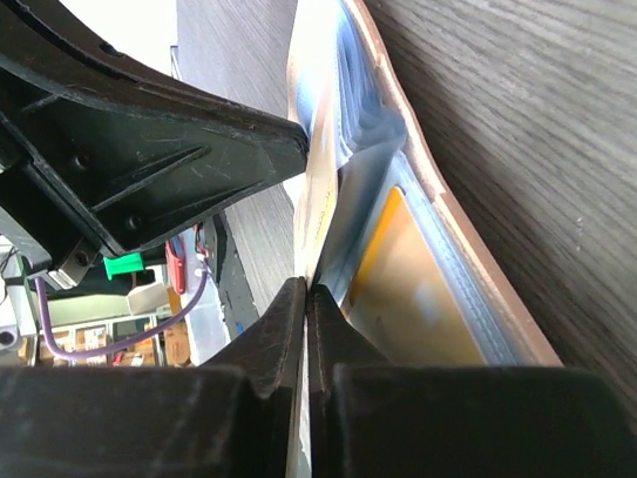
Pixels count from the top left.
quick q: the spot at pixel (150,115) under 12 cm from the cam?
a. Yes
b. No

b

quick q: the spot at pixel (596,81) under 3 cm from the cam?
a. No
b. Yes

a

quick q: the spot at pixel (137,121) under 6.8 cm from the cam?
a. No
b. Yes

a

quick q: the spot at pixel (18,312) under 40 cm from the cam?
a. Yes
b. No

b

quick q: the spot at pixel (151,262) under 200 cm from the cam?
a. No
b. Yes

b

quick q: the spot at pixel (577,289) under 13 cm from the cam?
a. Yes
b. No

a

